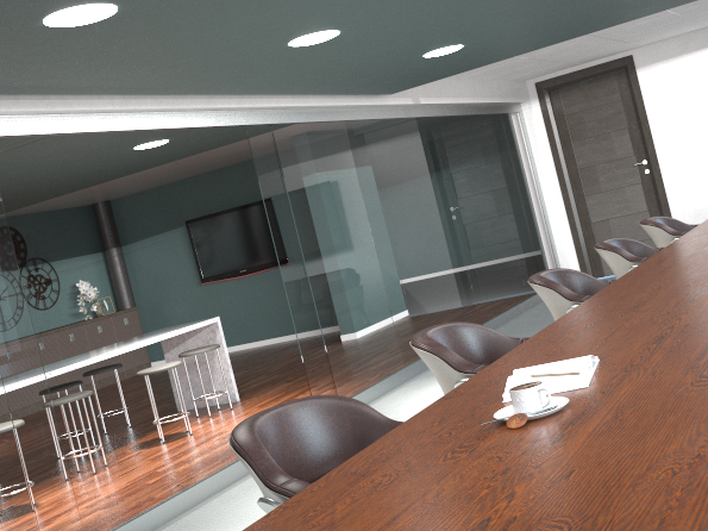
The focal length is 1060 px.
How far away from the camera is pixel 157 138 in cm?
712

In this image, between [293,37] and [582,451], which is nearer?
[582,451]

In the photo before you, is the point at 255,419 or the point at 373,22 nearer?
the point at 255,419

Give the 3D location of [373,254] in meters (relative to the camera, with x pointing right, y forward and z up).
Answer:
(0.13, 7.38, 0.08)

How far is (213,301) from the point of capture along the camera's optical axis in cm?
1316

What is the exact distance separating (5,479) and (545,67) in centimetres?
722

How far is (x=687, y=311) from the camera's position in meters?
2.79

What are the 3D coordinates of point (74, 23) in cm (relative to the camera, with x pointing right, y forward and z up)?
(-93, 351, 81)

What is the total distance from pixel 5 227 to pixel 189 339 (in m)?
4.22

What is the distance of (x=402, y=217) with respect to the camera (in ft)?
26.0

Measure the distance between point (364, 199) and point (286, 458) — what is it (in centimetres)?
505

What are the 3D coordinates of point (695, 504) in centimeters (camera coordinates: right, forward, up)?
(42, 129, -29)

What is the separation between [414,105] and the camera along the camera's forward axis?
8.43 meters

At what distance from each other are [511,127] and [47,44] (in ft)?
23.9

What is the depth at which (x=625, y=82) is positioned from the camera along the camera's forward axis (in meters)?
10.5

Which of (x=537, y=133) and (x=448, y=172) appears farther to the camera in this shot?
(x=537, y=133)

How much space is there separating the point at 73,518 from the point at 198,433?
286 centimetres

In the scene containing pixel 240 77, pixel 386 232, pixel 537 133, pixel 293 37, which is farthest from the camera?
pixel 537 133

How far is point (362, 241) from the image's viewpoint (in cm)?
727

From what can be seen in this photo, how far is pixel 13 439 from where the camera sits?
4321 millimetres

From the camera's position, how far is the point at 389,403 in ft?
22.0

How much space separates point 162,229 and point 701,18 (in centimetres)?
710

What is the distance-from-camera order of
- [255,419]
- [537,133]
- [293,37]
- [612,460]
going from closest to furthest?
[612,460], [255,419], [293,37], [537,133]
